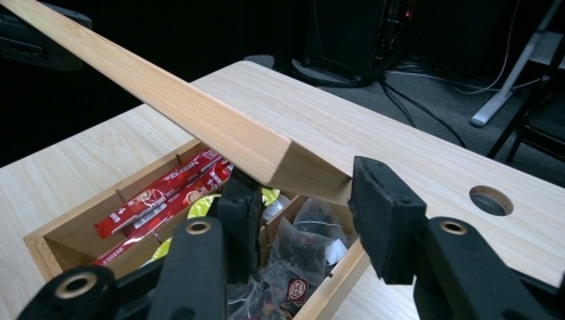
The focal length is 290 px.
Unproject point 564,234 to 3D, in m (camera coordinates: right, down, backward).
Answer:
(0.326, 0.086, -0.333)

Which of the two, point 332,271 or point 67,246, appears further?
point 67,246

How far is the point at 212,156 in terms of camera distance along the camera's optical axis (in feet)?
1.02

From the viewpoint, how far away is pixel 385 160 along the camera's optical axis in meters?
0.42

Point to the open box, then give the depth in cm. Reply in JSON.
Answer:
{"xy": [45, 243], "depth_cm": 24.4}

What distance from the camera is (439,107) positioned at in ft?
5.38

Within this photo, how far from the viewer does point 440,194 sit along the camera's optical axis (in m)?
0.38

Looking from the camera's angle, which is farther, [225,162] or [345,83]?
[345,83]

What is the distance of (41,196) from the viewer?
378mm

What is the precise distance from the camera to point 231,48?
58.64 inches

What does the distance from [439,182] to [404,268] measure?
0.37m

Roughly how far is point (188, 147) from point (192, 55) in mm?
1085

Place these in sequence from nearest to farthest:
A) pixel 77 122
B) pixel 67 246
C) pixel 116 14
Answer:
pixel 67 246, pixel 77 122, pixel 116 14

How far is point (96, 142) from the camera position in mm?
457

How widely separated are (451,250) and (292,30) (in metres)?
1.75

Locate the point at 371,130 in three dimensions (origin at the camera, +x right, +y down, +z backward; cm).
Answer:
(14.7, -4.9, -47.8)

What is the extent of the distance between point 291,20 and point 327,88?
0.44 m

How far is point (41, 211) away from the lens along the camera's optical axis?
0.36 m
